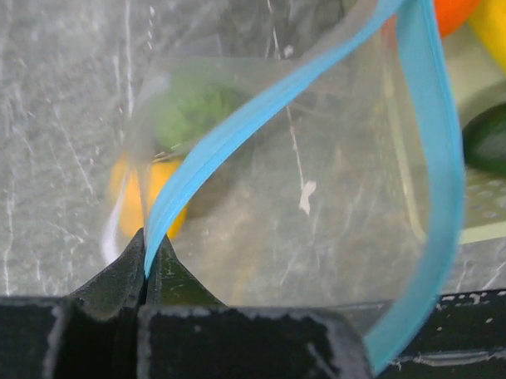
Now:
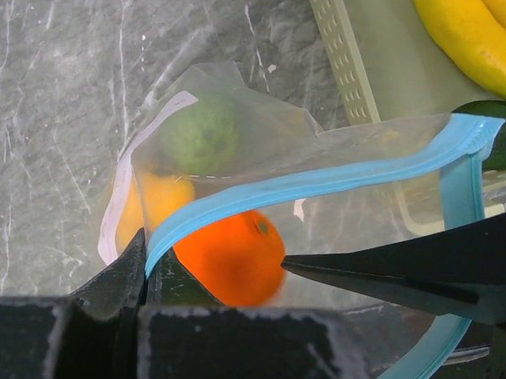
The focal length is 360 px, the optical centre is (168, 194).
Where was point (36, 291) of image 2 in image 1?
[38, 265]
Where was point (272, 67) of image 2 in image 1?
[288, 50]
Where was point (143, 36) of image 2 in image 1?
[151, 10]
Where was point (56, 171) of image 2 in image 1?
[59, 149]
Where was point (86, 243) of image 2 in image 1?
[87, 222]
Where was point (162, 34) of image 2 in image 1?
[172, 7]
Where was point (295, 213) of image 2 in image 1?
[301, 205]
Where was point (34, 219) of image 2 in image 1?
[36, 195]
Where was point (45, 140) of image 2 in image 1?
[47, 115]
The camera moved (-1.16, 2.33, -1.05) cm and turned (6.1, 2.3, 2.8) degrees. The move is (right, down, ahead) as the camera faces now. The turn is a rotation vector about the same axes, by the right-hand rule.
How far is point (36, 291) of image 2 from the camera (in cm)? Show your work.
Match in image 1: (38, 265)
Lens distortion: small
With the camera's turn undone = (38, 265) rotated by (-6.1, -2.3, -2.8) degrees = (22, 314)
Shift in y = 314 - 291 = 23 px
Pixels from centre = 314 - 194 = 120 px
Depth = (focal length * move down - pixels from centre * move ahead) / shift = (360 * 2.33 - 120 * (-1.05)) / 23 = (838.8 - (-126)) / 23 = 964.8 / 23 = 41.9 cm
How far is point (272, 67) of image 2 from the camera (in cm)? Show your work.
Match in image 1: (288, 50)
Lens distortion: small
With the camera's turn undone = (288, 50) rotated by (-6.1, -2.3, -2.8) degrees = (262, 89)
Shift in y = 89 - 67 = 22 px
Pixels from centre = 89 - 194 = -105 px
Depth = (focal length * move down - pixels from centre * move ahead) / shift = (360 * 2.33 - (-105) * (-1.05)) / 22 = (838.8 - 110.25) / 22 = 728.55 / 22 = 33.1 cm
